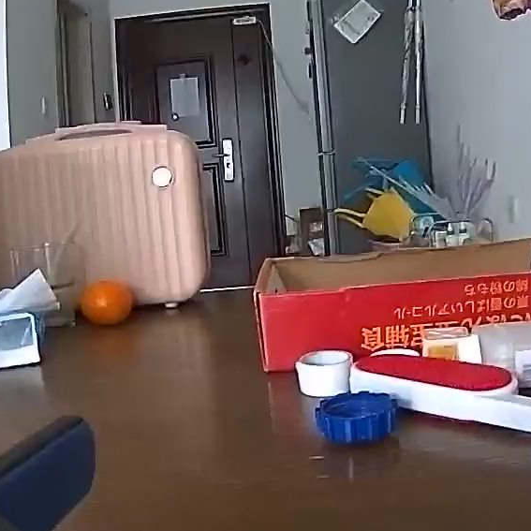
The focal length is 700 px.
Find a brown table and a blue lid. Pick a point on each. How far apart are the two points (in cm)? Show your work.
Brown table: pixel (184, 466), depth ≈ 41.4 cm
Blue lid: pixel (354, 419), depth ≈ 42.9 cm
Offset in the image plane ≈ 10.9 cm
Depth offset = 42.9 − 41.4 = 1.5 cm
Total distance = √(offset in the image plane² + depth offset²) = √(10.9² + 1.5²) = 11.0 cm
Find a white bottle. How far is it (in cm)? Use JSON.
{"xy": [529, 347], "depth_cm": 49.6}
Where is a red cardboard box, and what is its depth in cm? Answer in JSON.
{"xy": [437, 312], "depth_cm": 59.4}
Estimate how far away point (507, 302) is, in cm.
59.5
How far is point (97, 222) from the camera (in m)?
0.888
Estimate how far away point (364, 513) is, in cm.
34.1
